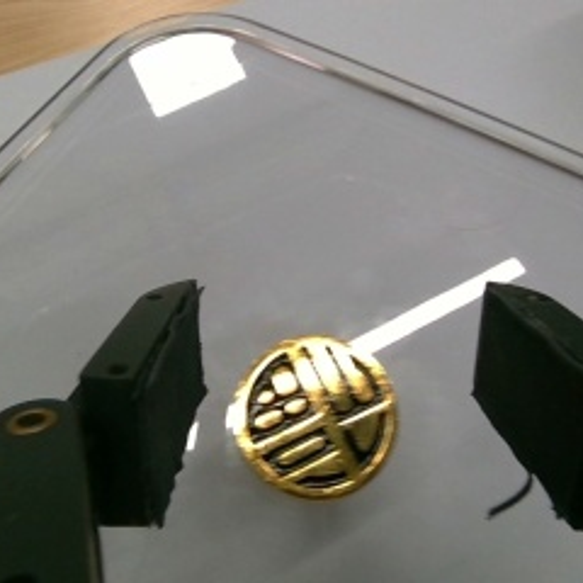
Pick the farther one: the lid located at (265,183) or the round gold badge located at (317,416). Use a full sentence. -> Of the lid located at (265,183) and the round gold badge located at (317,416), the one sitting further away is the lid.
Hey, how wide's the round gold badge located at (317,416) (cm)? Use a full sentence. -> The round gold badge located at (317,416) is roughly 4.2 centimetres across.
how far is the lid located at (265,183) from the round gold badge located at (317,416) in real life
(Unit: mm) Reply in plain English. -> Straight-line distance, the round gold badge located at (317,416) to the lid located at (265,183): 80 millimetres.
